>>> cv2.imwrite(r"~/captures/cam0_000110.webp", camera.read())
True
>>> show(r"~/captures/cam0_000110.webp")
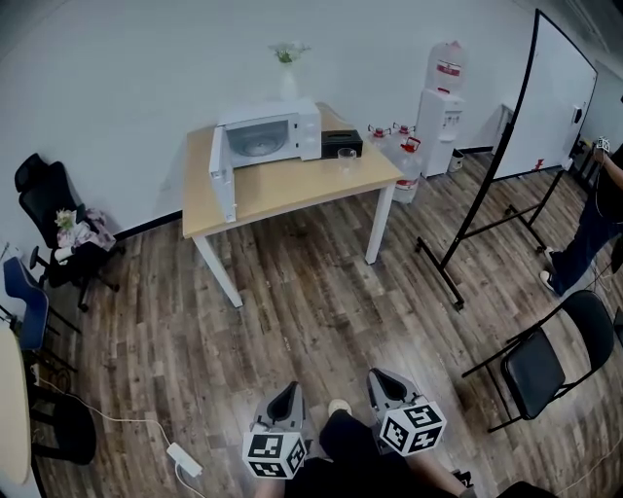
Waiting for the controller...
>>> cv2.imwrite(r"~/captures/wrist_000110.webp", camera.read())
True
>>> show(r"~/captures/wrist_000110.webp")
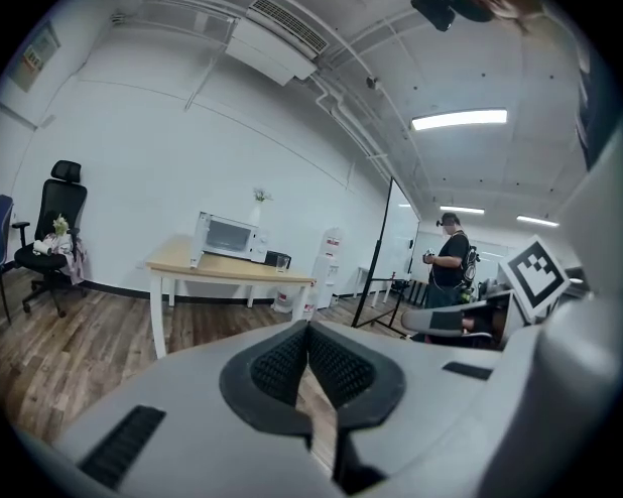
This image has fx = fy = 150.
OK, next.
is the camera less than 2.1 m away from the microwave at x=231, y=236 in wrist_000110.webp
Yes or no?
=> Yes.
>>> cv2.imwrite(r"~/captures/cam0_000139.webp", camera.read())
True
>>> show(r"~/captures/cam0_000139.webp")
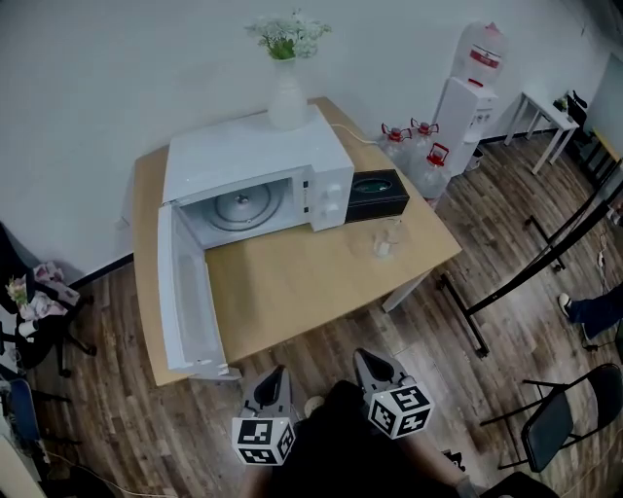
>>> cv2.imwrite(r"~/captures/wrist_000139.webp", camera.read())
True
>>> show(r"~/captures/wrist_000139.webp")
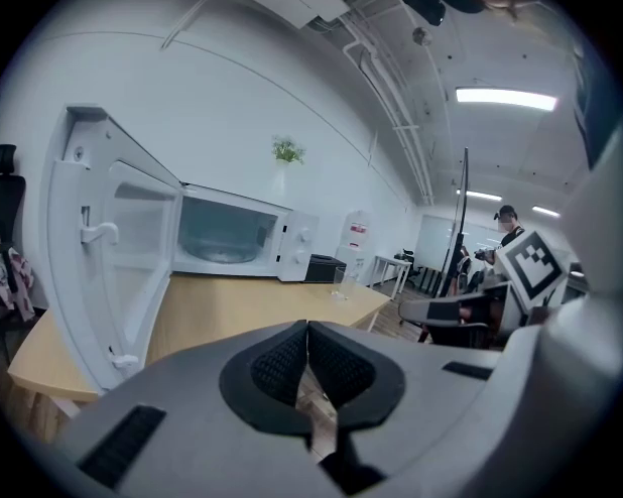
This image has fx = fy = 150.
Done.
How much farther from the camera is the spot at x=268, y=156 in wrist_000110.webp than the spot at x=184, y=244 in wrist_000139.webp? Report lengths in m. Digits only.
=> 1.23
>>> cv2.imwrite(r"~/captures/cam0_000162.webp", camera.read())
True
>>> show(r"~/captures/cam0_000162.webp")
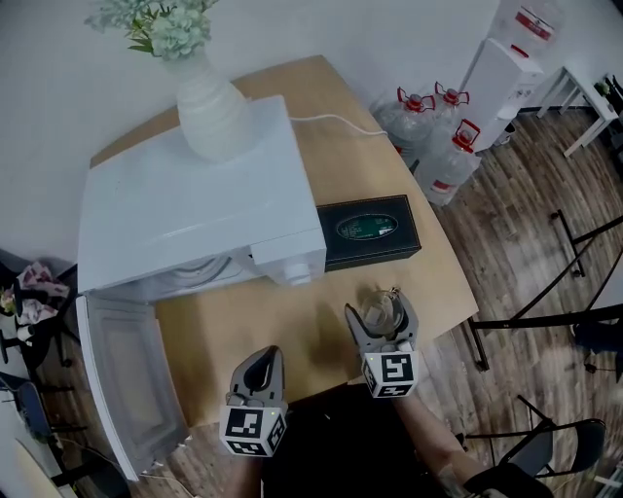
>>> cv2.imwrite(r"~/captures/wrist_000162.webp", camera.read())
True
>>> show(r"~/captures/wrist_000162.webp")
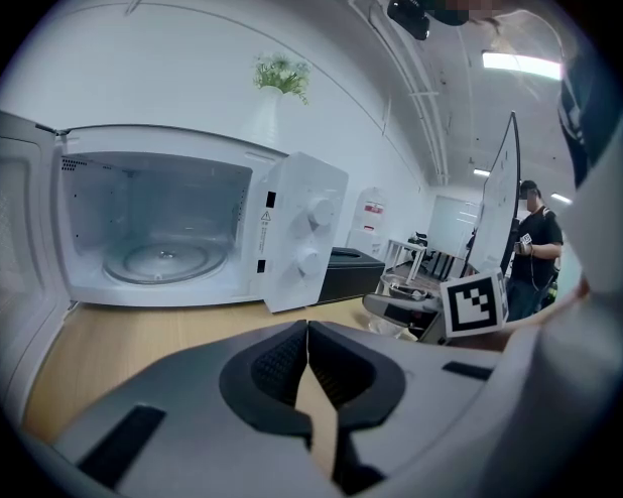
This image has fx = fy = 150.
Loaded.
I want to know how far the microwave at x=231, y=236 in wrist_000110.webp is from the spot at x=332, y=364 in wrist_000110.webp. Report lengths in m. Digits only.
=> 1.09
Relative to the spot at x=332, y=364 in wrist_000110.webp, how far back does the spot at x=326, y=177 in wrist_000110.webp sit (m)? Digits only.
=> 2.30
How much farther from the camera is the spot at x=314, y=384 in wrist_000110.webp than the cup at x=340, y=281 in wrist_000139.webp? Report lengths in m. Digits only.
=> 0.42
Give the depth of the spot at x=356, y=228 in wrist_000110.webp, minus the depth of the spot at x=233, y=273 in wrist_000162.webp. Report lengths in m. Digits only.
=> 2.90
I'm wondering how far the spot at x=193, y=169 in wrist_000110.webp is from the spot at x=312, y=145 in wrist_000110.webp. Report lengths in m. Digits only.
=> 1.70
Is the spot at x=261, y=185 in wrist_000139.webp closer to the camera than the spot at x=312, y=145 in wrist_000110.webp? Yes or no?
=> Yes.
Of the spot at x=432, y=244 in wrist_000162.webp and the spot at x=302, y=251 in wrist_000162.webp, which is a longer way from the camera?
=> spot at x=432, y=244 in wrist_000162.webp
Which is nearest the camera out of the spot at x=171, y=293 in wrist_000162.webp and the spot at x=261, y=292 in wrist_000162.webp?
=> spot at x=171, y=293 in wrist_000162.webp
